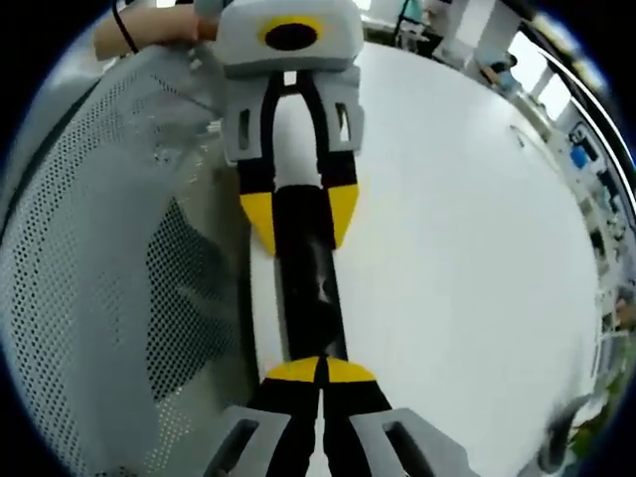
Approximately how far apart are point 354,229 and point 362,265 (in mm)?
31

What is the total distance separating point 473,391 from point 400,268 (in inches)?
5.72

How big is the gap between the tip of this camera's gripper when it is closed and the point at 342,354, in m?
0.010

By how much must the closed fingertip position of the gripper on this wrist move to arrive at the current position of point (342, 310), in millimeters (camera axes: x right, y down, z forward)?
(6, -17, 20)

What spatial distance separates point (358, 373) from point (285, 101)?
30.2 cm

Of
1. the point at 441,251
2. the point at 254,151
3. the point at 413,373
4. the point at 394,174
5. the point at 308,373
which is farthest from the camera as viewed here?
the point at 394,174

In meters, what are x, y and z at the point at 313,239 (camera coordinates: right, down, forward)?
(-0.004, -0.012, 0.147)

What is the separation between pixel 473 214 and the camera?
0.188m

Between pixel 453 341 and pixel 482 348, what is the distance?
0.140 feet

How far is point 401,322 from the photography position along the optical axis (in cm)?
14.7

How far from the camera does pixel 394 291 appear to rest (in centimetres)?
15.5

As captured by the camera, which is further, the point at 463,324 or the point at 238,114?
the point at 463,324

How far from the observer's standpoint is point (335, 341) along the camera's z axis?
130mm

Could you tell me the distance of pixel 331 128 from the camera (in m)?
0.113

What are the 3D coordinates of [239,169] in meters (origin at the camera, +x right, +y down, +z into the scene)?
(-0.049, -0.055, 0.118)

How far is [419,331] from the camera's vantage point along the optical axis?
0.478 ft

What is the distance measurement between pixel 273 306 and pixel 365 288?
0.068 metres

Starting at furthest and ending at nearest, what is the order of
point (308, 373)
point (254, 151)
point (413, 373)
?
point (413, 373)
point (254, 151)
point (308, 373)

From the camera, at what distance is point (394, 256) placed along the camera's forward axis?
0.537 ft

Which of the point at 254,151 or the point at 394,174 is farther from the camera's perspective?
the point at 394,174

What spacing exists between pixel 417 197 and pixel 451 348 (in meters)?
0.144

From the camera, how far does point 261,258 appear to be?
0.154 m

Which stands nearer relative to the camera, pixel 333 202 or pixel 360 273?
pixel 333 202

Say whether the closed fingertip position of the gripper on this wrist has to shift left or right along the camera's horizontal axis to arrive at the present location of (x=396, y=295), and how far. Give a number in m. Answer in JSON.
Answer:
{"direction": "right", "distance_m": 0.048}

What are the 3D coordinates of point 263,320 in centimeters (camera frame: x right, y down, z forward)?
(-3.9, 4.5, 14.1)

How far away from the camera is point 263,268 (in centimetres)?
15.2

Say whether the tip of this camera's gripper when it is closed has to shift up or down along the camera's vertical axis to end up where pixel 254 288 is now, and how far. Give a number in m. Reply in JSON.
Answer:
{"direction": "up", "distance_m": 0.032}
